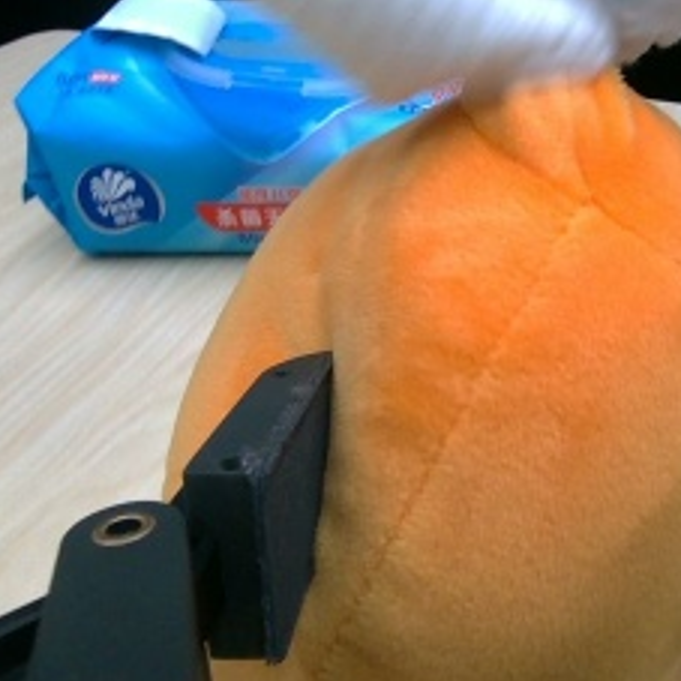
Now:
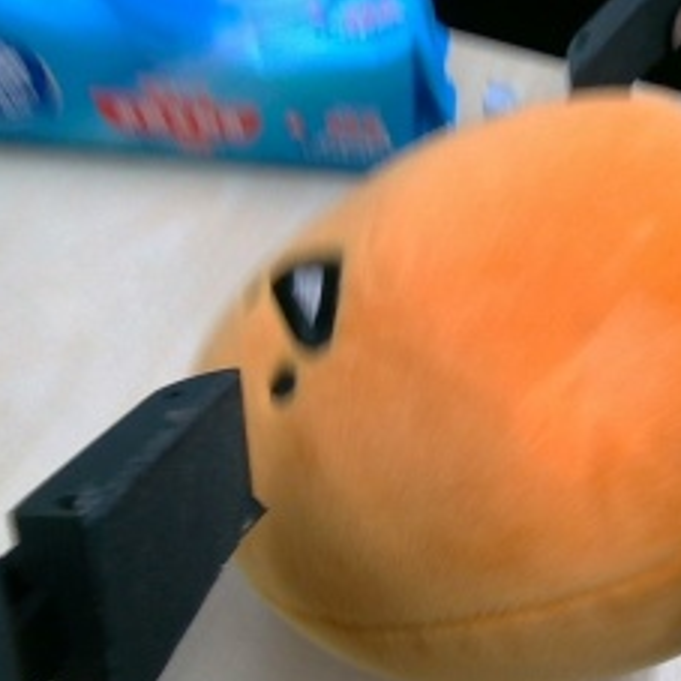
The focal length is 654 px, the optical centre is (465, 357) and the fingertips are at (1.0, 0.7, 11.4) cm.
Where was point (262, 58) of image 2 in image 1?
[347, 144]
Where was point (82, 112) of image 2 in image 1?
[190, 223]
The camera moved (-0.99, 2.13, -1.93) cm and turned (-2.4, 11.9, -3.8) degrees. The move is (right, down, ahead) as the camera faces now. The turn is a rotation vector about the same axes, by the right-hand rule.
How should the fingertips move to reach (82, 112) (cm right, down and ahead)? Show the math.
In image 1: (190, 223)
Lens distortion: small
With the camera's turn undone = (190, 223) rotated by (2.4, -11.9, 3.8) degrees = (20, 151)
Disparity in x = 20 - 82 = -62 px
Pixels from centre = 20 - 465 = -445 px
Depth = (focal length · move right - pixels from centre · move ahead) / disparity = (654 · (-0.99) - (-445) · (-1.93)) / (-62) = (-647.46 - 858.85) / (-62) = -1506.31 / (-62) = 24.3 cm
Right of the camera ≈ -14.3 cm
Down from the camera ≈ -9.3 cm
Offset = (right, down, depth) - fingertips = (-14.3, -9.3, 24.3) - (1.0, 0.7, 11.4) = (-15.3, -10.0, 12.9) cm
Between the fingers? no
